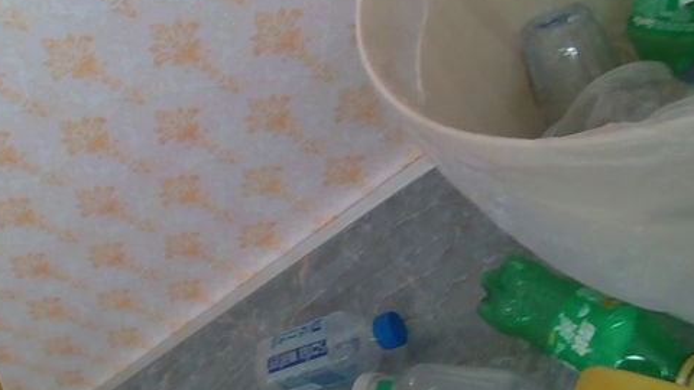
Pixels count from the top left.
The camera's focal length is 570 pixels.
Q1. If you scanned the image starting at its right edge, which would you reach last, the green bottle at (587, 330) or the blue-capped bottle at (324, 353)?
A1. The blue-capped bottle.

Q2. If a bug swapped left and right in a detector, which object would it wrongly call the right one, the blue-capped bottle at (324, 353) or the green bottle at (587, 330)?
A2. The blue-capped bottle.

